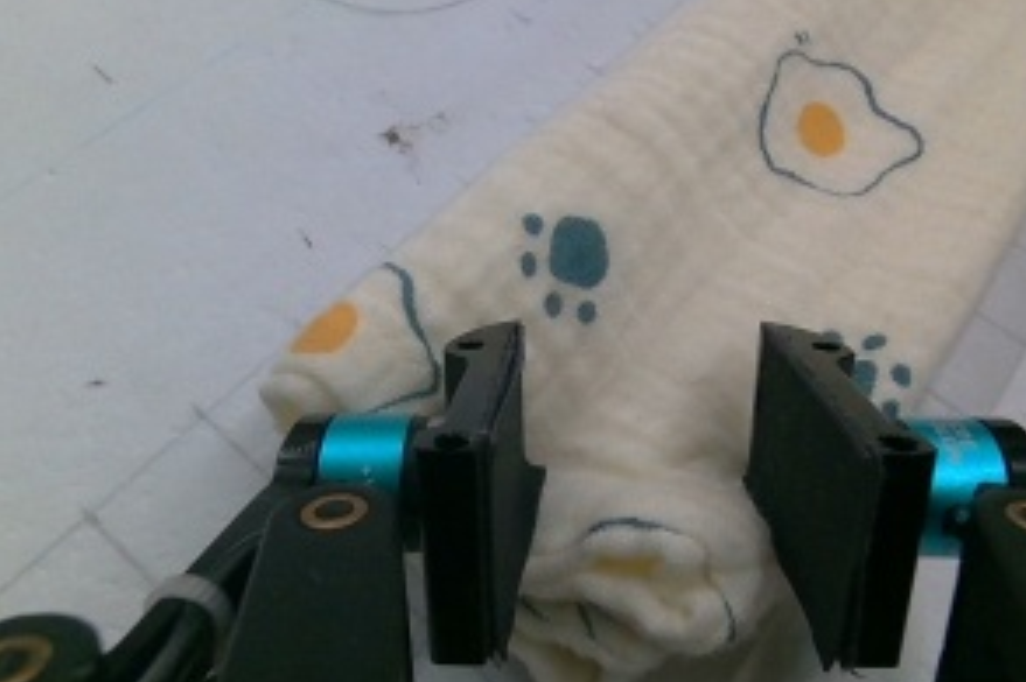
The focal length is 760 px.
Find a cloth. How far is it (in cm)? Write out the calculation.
Pixel: (793, 173)
Edge pixels: (626, 64), (931, 372)
Size in the image = sqrt((931 - 626)**2 + (372 - 64)**2) = 433 px
Real size ~ 6.1 cm
Distance = focal length * real size / size in the image = 760 * 6.1 / 433 = 10.7 cm
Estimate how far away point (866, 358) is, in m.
0.100
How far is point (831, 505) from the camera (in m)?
0.073
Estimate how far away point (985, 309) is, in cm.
13.6
